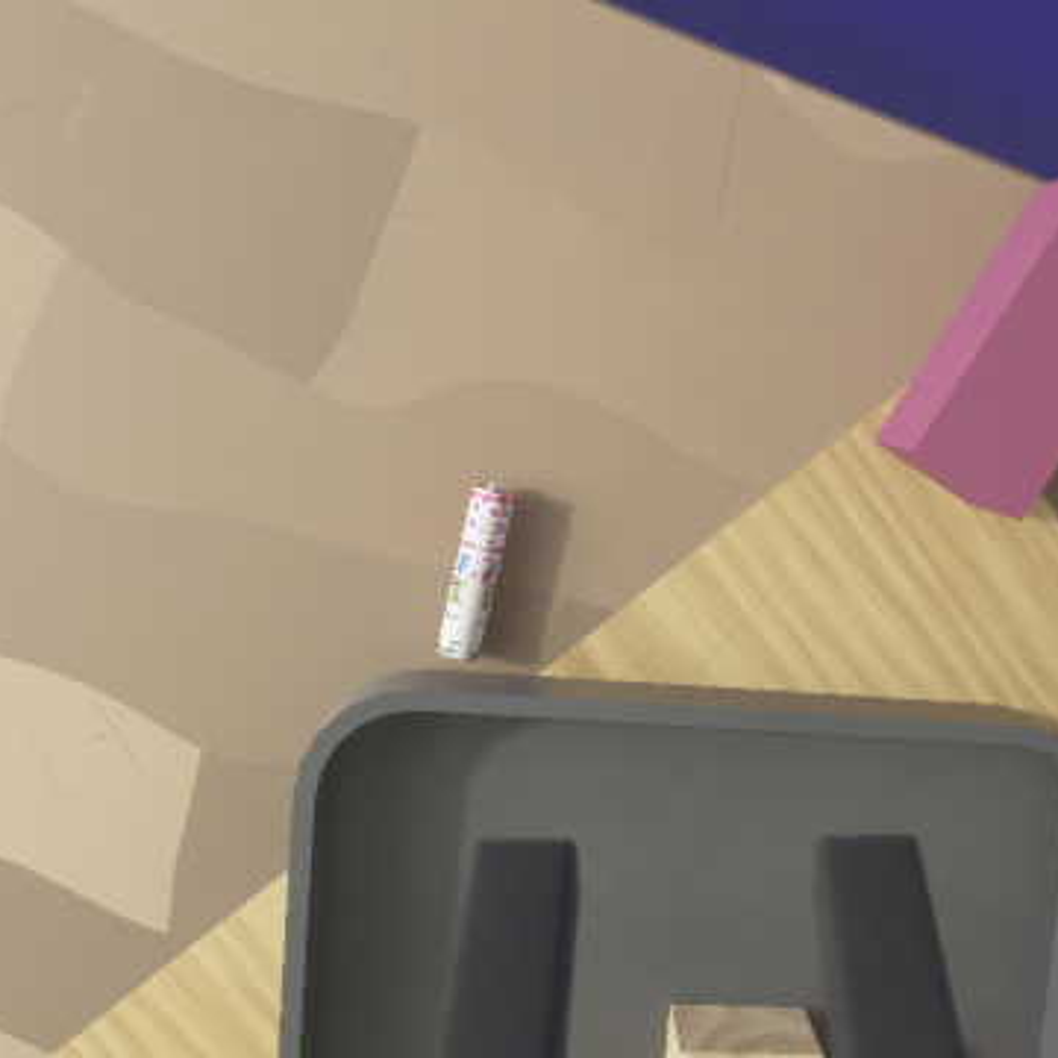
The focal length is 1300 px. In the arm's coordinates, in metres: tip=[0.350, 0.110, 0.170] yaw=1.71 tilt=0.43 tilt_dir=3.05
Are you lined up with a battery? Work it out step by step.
Battery: pixel (474, 571)
Spot straight below the gripper: (596, 532)
Error right in the image: about -0.030 m
Error up in the image: about -0.008 m
Image right, in the arm's axes = (cos(yaw), sin(yaw)) = (cos(1.71), sin(1.71)) = (-0.139, 0.990)
Image up, in the arm's axes = (-sin(yaw), cos(yaw)) = (-0.990, -0.139)
Move = error right * image right + error up * image up = -0.030 * (-0.139, 0.990) + (-0.008) * (-0.990, -0.139) = (0.012, -0.029) m
Goal = tip + move = (0.350, 0.110) + (0.012, -0.029) = (0.362, 0.081) m
Distance to move = sqrt(0.012^2 + (-0.029)^2) = 0.031 m
Lined up (within 0.02 m)? 0.031 >= 0.02, so no
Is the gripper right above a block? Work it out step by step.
Block: pixel (1038, 342)
Spot straight below the gripper: (596, 532)
Error right in the image: about 0.104 m
Error up in the image: about 0.048 m
Image right, in the arm's axes = (cos(yaw), sin(yaw)) = (cos(1.71), sin(1.71)) = (-0.139, 0.990)
Image up, in the arm's axes = (-sin(yaw), cos(yaw)) = (-0.990, -0.139)
Move = error right * image right + error up * image up = 0.104 * (-0.139, 0.990) + 0.048 * (-0.990, -0.139) = (-0.062, 0.096) m
Goal = tip + move = (0.350, 0.110) + (-0.062, 0.096) = (0.288, 0.206) m
Distance to move = sqrt((-0.062)^2 + 0.096^2) = 0.114 m
Lined up (within 0.02 m)? 0.114 >= 0.02, so no
